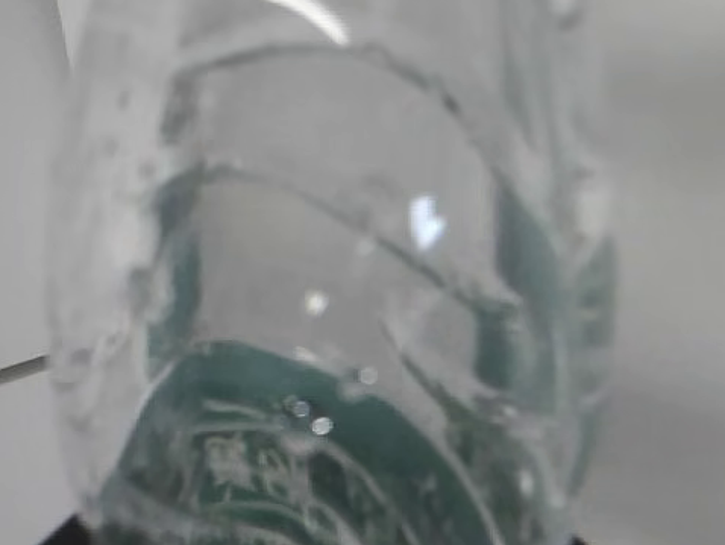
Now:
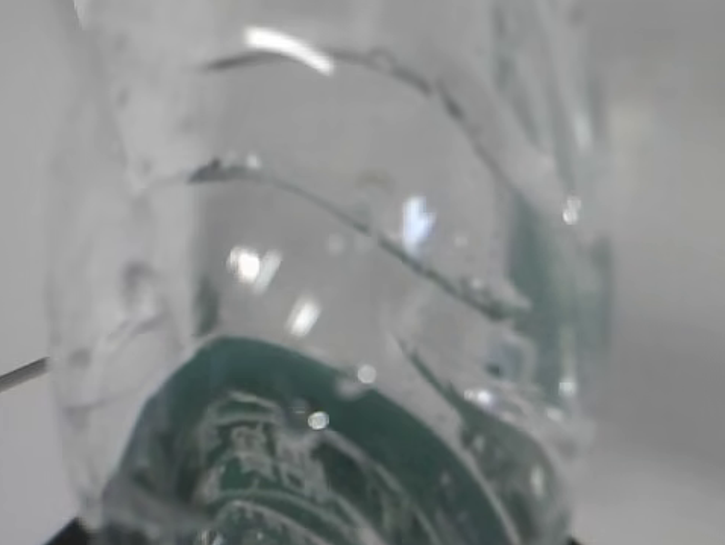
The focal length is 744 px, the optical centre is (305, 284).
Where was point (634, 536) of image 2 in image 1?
out of view
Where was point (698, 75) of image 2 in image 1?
[668, 142]
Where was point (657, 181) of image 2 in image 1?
[623, 239]
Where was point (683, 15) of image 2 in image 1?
[658, 85]
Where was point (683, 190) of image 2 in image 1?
[647, 250]
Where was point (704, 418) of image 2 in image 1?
[653, 474]
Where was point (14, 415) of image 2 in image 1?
out of view
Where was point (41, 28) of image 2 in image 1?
[26, 38]
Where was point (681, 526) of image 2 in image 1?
out of view
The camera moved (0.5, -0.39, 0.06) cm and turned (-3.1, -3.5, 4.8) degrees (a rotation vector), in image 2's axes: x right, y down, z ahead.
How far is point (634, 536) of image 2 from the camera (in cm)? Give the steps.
In image 1: out of view, so can't triangulate
Depth ≈ 24.5 cm
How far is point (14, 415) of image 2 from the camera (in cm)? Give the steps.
In image 1: out of view, so can't triangulate
Depth ≈ 36.6 cm
